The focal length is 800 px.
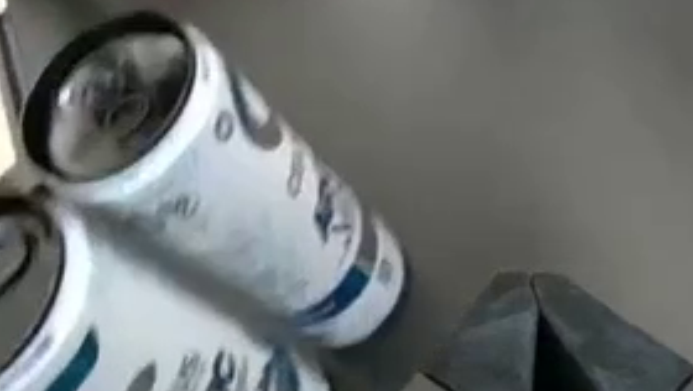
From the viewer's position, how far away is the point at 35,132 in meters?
0.230

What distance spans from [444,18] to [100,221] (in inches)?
8.67

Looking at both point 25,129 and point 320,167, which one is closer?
point 25,129

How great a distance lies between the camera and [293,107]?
1.318 feet

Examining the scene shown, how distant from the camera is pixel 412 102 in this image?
0.374 m

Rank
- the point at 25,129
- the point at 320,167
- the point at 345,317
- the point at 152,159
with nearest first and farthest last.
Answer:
the point at 152,159, the point at 25,129, the point at 320,167, the point at 345,317

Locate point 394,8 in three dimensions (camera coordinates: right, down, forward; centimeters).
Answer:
(2.5, -9.5, 40.6)

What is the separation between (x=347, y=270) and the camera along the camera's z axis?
0.292 metres

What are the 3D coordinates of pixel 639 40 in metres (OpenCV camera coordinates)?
(0.130, -0.068, 0.339)

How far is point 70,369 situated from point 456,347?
15.1cm

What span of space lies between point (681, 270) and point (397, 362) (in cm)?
11.6

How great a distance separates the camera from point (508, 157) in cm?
34.0

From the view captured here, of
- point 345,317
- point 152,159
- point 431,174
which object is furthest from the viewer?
point 431,174

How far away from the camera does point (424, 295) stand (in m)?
0.328

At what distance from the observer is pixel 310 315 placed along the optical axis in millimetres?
298

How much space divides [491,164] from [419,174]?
0.033 metres

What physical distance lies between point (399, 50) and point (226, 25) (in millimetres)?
110

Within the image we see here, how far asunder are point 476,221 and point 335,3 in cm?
15.7

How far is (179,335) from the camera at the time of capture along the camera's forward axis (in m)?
0.237

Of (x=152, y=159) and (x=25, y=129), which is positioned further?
(x=25, y=129)

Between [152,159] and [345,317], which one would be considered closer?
[152,159]

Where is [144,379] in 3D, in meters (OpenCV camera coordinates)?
(-0.053, 0.049, 0.227)

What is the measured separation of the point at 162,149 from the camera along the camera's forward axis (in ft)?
0.695
